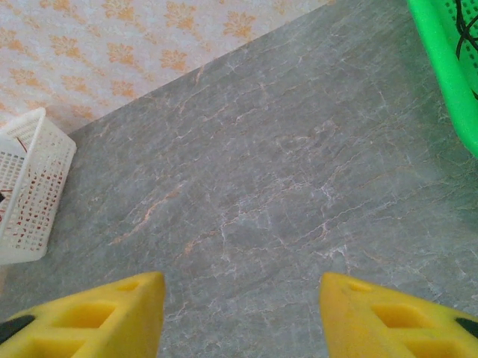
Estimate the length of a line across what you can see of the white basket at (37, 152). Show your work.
Physical size ≈ 32.1 cm
Opposite edges: (38, 108), (38, 259)
Size in pixels = 259 - 108 = 151 px
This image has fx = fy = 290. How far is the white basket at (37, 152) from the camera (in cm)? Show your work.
Distance = focal length × physical size / size in pixels = 290 × 32.1 / 151 = 61.6 cm
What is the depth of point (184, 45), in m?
0.51
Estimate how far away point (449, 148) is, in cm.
28.8
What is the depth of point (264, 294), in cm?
33.4
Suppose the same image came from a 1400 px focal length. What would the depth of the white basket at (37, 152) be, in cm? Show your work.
Distance = focal length × physical size / size in pixels = 1400 × 32.1 / 151 = 297.6 cm
